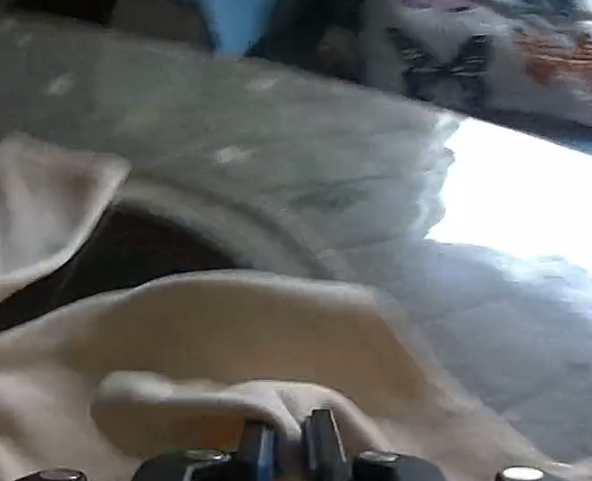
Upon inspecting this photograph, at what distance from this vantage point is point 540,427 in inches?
9.66

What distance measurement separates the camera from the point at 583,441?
0.241 m

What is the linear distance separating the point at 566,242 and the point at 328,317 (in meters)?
0.184

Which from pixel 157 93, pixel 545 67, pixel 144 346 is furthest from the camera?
pixel 545 67

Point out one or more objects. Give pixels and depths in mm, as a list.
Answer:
- garment (38,407): 208 mm

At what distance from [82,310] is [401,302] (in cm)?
14.1

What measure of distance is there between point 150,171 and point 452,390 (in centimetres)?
21.1

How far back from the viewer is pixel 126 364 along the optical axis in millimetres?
245

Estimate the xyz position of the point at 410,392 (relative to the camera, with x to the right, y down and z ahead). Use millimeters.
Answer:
(43, 56, 242)

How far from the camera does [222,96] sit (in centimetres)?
46.3

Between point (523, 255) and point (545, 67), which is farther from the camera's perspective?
point (545, 67)

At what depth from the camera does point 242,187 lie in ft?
1.195

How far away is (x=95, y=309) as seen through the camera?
9.99 inches

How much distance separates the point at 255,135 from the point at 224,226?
0.104 meters

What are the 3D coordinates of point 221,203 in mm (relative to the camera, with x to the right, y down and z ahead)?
(-39, -20, 350)

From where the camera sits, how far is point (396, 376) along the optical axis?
24.5cm

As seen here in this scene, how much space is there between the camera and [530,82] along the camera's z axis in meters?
1.343
